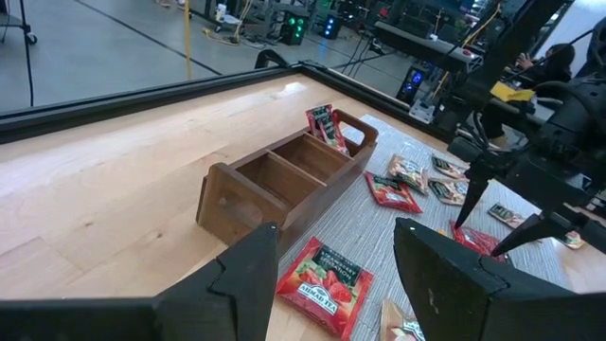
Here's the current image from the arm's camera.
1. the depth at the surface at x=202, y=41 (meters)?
3.557 m
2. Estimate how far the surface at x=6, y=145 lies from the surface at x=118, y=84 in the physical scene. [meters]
2.184 m
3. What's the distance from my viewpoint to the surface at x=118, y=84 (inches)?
82.8 in
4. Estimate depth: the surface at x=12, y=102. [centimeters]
161.0 cm
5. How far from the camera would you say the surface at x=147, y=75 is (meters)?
2.380 m
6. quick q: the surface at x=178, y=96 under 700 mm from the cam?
yes
